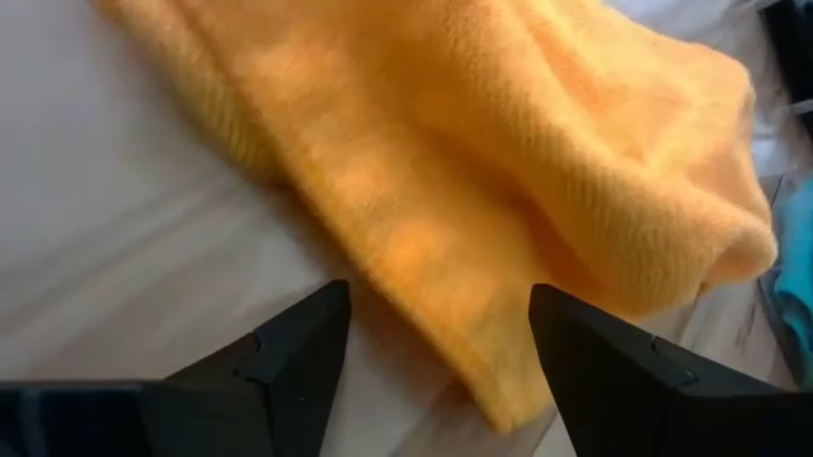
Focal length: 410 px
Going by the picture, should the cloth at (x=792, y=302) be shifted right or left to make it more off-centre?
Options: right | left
right
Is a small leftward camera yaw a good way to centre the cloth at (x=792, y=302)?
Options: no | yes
no
